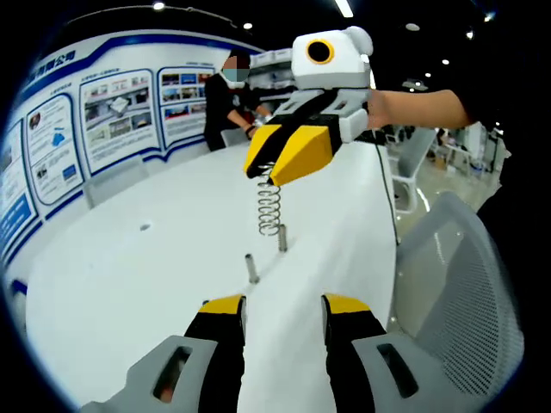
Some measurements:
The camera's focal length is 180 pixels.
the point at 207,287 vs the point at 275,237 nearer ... The point at 207,287.
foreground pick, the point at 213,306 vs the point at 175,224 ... The point at 213,306.
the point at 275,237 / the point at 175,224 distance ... 27.8 cm.
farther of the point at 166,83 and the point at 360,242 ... The point at 166,83.
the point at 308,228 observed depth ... 40.0 cm.
